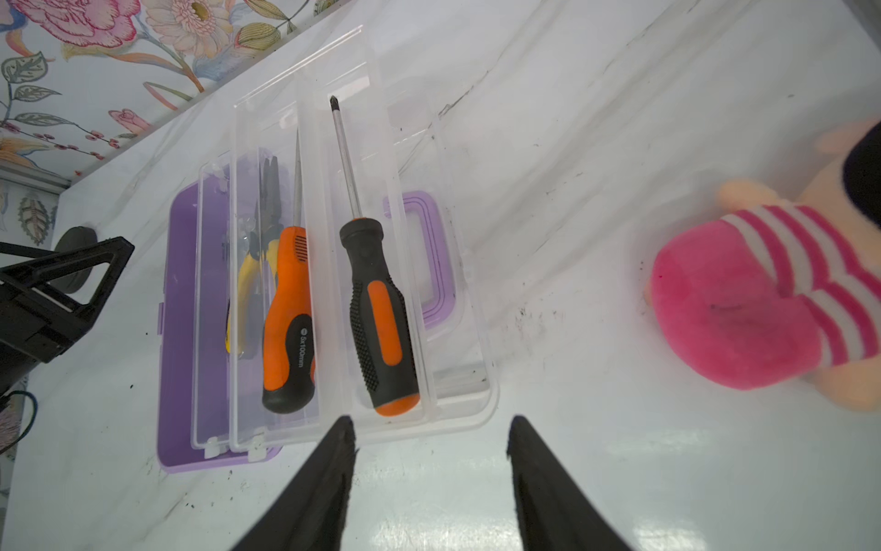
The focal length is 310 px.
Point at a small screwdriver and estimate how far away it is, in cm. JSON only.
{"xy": [377, 312], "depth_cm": 14.8}
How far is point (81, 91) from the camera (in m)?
0.50
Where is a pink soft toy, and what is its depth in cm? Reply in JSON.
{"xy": [763, 291], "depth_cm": 15.1}
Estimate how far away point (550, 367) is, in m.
0.24
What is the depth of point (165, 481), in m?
0.37
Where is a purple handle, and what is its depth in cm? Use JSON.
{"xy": [420, 203], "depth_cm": 30.9}
